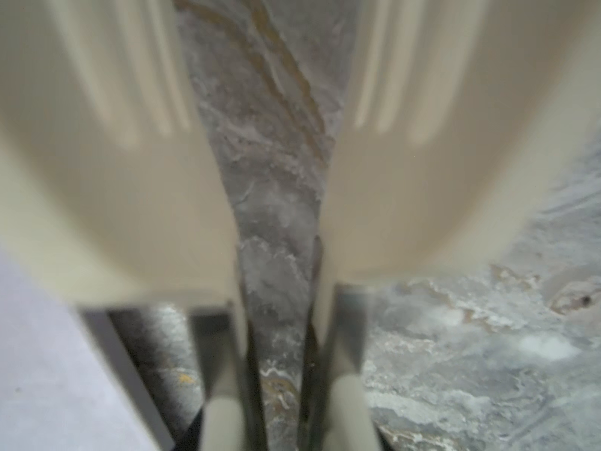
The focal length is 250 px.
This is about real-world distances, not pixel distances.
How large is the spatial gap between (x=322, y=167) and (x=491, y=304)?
0.082 meters

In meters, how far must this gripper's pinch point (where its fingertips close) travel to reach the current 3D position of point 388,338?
0.035

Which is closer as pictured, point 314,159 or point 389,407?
point 314,159

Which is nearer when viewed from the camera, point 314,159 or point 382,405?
point 314,159

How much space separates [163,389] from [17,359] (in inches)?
1.82

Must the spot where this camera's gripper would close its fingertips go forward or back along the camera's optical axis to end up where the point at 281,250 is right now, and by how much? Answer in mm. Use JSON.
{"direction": "back", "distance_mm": 21}

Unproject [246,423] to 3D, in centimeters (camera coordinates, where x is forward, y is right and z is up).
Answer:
(6.4, -1.4, -4.7)

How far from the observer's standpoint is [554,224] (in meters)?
0.085

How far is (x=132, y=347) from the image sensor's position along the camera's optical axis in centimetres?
8.3

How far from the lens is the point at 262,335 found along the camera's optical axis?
0.088m

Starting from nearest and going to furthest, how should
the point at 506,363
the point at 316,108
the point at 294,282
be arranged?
the point at 316,108
the point at 294,282
the point at 506,363

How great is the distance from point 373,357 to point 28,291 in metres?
0.114

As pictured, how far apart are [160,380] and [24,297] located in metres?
0.049

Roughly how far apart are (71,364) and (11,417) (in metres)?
0.037

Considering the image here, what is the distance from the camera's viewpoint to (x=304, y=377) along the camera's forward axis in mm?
101

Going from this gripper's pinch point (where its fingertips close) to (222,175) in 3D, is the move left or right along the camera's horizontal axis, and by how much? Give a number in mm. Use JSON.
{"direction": "left", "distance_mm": 19}

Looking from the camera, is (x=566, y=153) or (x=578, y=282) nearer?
(x=566, y=153)

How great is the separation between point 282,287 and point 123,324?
0.052 m

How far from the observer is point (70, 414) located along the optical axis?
8.9cm

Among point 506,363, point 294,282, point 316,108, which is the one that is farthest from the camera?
point 506,363

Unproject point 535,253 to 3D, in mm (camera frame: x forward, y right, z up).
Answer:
(89, 78, -9)

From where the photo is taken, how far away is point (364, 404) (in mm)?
74

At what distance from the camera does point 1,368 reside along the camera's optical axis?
0.251 ft

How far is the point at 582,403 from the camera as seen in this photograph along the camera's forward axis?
13.6 centimetres

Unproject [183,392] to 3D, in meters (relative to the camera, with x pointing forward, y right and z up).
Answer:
(0.094, -0.045, -0.059)

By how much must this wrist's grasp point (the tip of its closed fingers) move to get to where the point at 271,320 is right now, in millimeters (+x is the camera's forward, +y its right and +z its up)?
(-9, -9, 19)

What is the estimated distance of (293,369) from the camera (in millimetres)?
98
